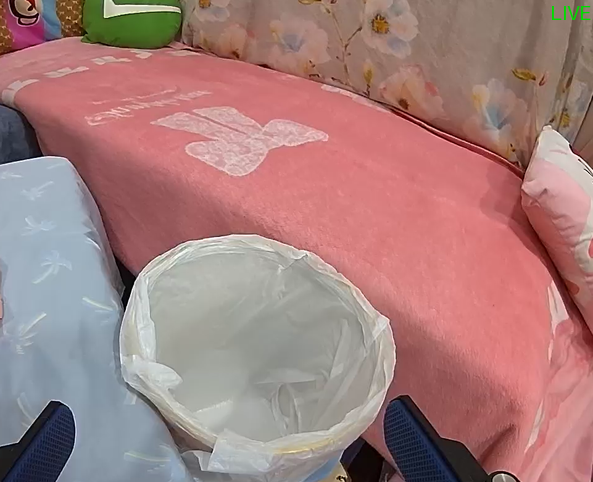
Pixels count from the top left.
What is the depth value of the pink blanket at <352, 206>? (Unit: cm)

50.6 cm.

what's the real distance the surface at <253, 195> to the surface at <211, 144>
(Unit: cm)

13.7 cm.

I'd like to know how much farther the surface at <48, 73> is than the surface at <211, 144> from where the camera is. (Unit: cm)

21.2 cm.

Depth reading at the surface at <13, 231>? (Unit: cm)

37.0 cm.

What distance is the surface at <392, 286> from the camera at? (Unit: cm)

40.0 cm.

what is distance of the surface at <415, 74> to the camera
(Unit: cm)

88.3 cm.

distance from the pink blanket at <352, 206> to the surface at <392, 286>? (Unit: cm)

14.3 cm.

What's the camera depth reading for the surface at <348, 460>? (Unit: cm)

52.0 cm.

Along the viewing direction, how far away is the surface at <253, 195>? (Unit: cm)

46.6 cm.

